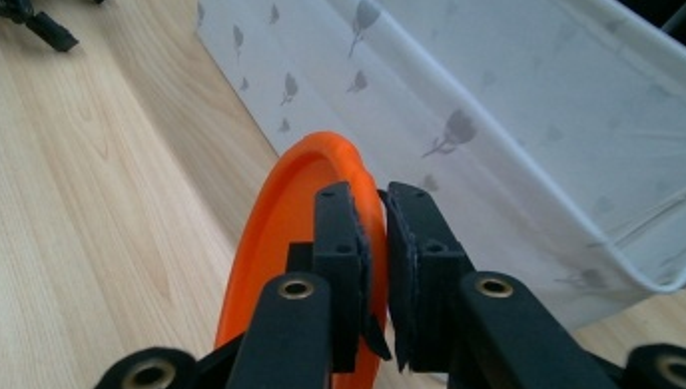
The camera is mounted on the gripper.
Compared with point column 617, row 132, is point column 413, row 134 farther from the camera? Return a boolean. false
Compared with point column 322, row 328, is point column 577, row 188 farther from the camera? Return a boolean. true
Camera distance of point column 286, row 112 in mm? approximately 378 mm
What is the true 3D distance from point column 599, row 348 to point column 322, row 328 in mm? approximately 422 mm
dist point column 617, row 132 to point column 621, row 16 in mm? approximately 109 mm
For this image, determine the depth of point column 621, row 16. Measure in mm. approximately 388 mm
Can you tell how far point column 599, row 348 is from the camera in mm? approximately 393 mm
